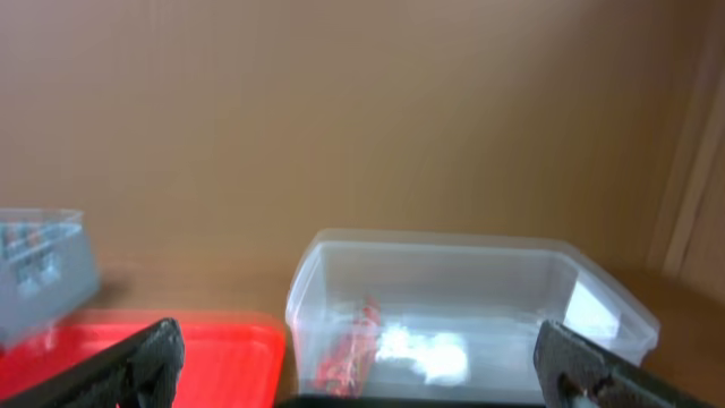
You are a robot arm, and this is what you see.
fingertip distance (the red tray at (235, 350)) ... 38 cm
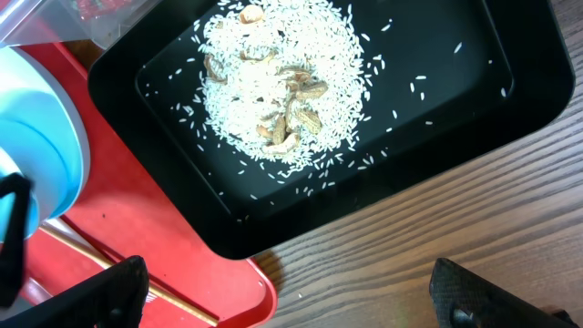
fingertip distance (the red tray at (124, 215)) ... 27 cm
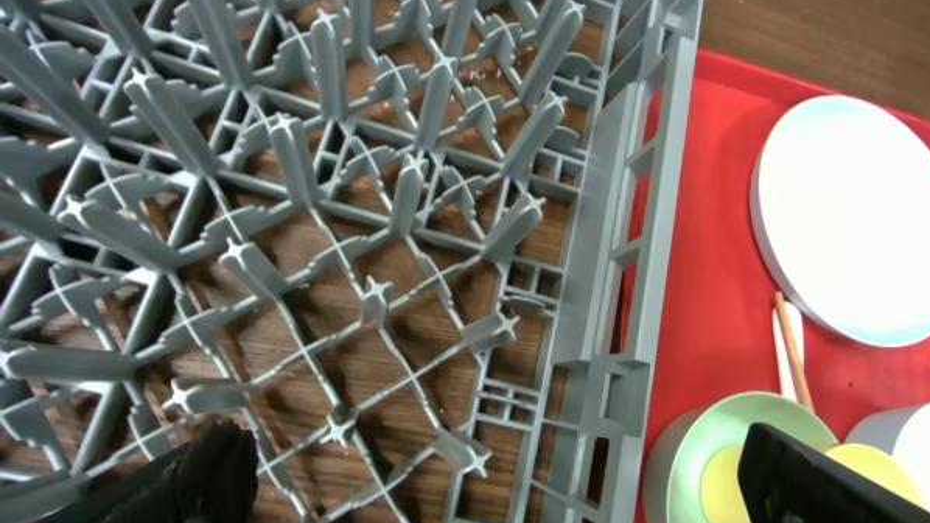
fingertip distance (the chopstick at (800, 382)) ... 30 cm
